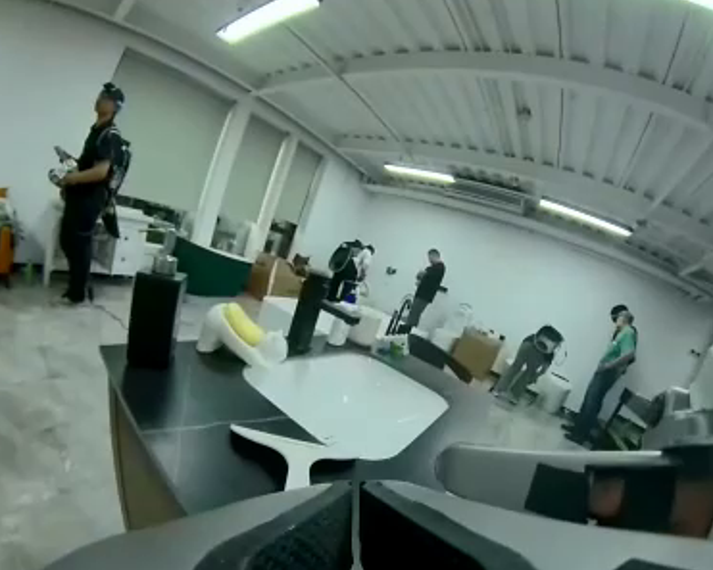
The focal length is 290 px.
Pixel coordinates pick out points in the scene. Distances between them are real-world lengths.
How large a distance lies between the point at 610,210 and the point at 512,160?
130.5cm

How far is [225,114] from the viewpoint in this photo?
3561 millimetres

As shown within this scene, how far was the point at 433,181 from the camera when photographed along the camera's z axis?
4764 millimetres

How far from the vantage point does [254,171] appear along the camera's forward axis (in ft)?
13.717

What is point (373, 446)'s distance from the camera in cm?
35.8

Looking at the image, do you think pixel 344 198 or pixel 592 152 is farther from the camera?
pixel 344 198

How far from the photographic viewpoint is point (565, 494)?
0.230 feet

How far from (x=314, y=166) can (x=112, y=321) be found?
13.219 feet

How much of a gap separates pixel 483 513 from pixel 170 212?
427.9cm

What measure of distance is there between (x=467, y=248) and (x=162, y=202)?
4.409 meters

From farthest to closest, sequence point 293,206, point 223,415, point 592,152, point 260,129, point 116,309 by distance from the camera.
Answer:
point 293,206 → point 260,129 → point 592,152 → point 116,309 → point 223,415

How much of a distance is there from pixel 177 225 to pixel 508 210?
15.430 feet

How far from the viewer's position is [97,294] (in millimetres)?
2162

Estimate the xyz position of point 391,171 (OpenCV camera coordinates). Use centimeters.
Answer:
(58.6, -195.4, 494.5)

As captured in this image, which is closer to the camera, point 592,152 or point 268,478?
point 268,478

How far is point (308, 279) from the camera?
0.622m

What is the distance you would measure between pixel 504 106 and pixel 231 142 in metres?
3.261

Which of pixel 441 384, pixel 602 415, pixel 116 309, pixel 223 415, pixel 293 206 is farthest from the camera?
pixel 293 206

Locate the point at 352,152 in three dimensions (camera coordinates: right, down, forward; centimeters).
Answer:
(-5.8, -222.2, 478.1)

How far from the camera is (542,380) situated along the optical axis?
11.877 ft

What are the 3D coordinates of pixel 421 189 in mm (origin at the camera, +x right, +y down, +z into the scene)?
(1111, -1671, 4959)

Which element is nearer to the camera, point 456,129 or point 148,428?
point 148,428

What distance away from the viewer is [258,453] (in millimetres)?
266
